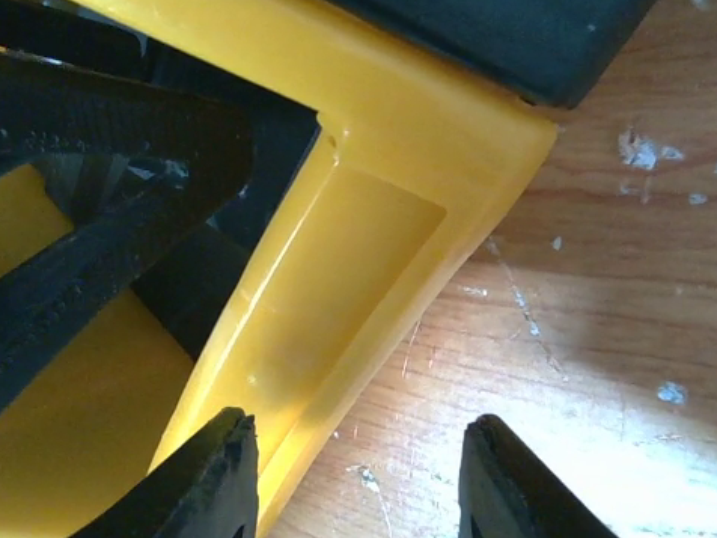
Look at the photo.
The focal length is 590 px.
The point at (x=252, y=496) appears at a camera distance of 9.1 cm.
The point at (x=228, y=26) sits 6.0 cm from the camera.
Out of the point at (x=163, y=495) and the point at (x=300, y=537), the one further from the camera is the point at (x=300, y=537).
The camera sees the point at (x=417, y=520) at a depth of 13.9 cm.
Measured in 3D, the distance from the point at (x=300, y=537) to the point at (x=163, y=495) is 11.4 cm.
